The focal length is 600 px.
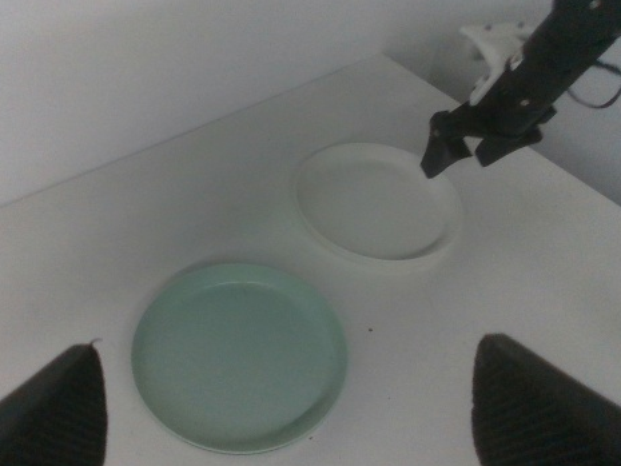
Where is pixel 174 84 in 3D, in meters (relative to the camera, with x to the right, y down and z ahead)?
(-0.156, -0.170, 0.684)

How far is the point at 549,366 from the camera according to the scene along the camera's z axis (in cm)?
10.3

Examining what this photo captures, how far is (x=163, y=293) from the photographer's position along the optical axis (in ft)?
1.843

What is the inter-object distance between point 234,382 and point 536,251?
14.11 inches

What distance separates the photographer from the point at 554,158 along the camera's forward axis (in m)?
0.949

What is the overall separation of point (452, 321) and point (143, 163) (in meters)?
0.386

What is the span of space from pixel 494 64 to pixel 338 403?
13.20 inches

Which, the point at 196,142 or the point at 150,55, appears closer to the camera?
the point at 150,55

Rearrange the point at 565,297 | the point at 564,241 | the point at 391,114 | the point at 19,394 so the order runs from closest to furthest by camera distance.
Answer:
the point at 19,394 < the point at 565,297 < the point at 564,241 < the point at 391,114

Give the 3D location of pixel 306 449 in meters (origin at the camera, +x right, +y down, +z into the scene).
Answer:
(-0.003, 0.176, 0.492)

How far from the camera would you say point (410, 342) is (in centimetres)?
57.2

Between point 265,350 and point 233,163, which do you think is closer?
point 265,350

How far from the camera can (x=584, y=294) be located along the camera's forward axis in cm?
63.6

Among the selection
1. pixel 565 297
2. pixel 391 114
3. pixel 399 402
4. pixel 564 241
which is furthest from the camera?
pixel 391 114

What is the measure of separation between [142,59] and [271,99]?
0.712ft

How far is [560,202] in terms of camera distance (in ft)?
2.384

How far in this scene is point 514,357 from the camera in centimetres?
10.5

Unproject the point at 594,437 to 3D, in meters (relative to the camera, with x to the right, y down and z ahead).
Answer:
(0.037, 0.027, 0.081)

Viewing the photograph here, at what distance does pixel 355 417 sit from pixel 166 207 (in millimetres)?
304

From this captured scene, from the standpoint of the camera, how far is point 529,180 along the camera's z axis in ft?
2.454

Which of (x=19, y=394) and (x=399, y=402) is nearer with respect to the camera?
(x=19, y=394)

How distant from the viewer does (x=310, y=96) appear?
2.693 ft

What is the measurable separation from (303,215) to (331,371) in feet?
0.610
